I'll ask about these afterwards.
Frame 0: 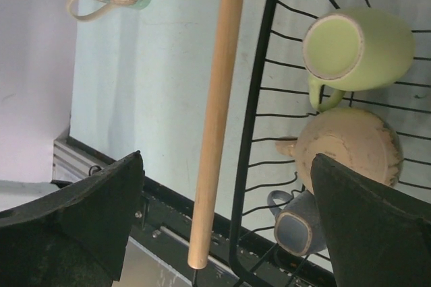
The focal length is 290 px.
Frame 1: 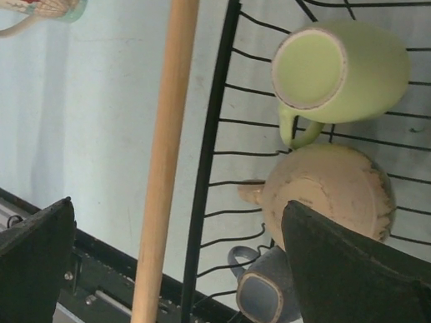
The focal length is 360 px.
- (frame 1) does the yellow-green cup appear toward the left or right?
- Right
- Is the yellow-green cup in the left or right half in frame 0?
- Right
